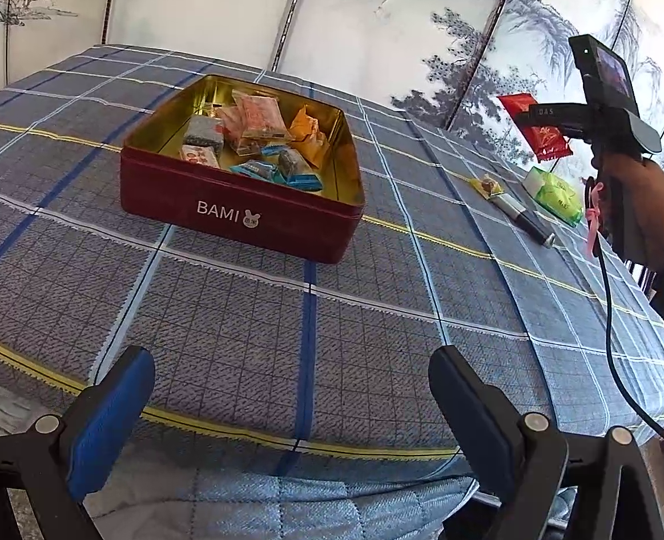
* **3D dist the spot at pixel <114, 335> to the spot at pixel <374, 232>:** 233 mm
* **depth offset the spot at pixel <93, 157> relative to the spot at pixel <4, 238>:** 93 mm
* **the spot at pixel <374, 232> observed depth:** 319 mm
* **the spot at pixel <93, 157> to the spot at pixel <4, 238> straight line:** 124 mm
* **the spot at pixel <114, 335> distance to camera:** 156 mm
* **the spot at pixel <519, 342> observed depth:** 279 mm
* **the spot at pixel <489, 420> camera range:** 76 mm
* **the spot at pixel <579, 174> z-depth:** 1066 mm
